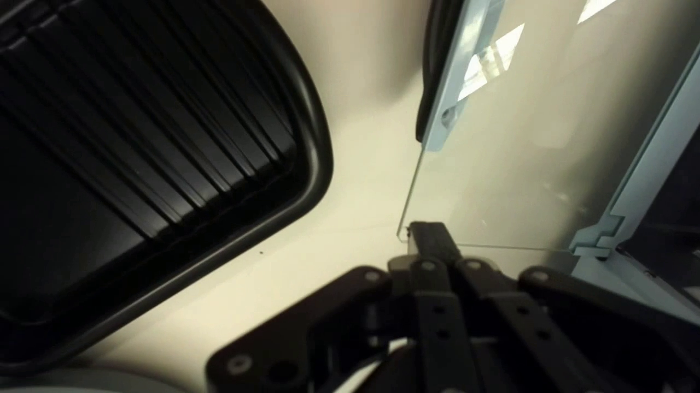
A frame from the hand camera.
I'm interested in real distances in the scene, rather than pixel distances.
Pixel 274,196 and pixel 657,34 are 10 inches apart.
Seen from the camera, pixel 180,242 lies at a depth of 9 inches.
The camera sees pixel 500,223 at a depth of 11 inches.
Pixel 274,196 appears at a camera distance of 9 inches.
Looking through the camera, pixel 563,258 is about 12 inches away.
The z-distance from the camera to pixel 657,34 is 10 inches.
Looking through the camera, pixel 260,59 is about 7 inches away.
